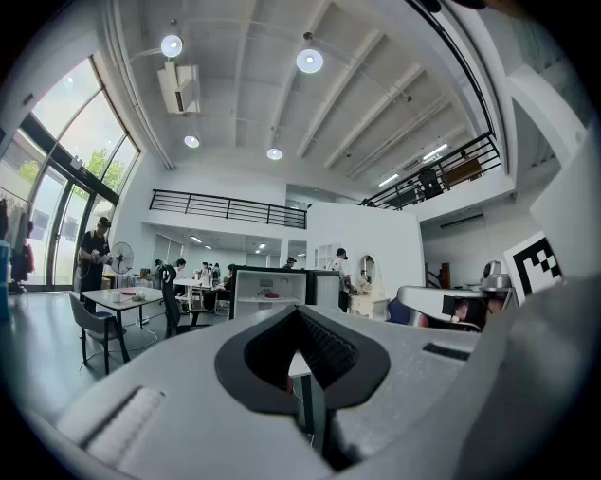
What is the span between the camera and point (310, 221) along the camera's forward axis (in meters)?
5.001

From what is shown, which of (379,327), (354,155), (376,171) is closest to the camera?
(379,327)

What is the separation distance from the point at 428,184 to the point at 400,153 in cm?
276.2

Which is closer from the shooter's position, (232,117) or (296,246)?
(232,117)

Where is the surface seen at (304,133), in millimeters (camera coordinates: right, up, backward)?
(153, 3713, -4264)

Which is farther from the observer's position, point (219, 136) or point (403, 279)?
point (219, 136)

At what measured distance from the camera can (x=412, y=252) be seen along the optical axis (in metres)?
1.797

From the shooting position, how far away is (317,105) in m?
3.324

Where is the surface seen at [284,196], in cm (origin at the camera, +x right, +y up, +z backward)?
(-59.0, 165.1, -524.7)

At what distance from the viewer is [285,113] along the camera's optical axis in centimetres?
352.7

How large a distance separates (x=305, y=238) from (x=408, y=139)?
5.492 m

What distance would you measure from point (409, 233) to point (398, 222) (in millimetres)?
272

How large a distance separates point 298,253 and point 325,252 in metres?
2.056

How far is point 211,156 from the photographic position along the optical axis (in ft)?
14.207

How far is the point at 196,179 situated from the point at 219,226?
1952 mm

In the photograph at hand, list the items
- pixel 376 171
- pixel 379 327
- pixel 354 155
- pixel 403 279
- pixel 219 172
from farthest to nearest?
1. pixel 376 171
2. pixel 354 155
3. pixel 219 172
4. pixel 403 279
5. pixel 379 327

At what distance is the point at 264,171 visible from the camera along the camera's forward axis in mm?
5000

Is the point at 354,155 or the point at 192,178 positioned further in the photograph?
the point at 354,155

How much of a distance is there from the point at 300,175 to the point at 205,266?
15.650 ft

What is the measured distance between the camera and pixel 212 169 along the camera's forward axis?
4311mm

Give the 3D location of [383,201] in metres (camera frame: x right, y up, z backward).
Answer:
(2.566, 1.199, -3.992)

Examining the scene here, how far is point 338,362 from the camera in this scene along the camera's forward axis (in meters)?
0.062

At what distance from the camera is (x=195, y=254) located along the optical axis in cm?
472.3
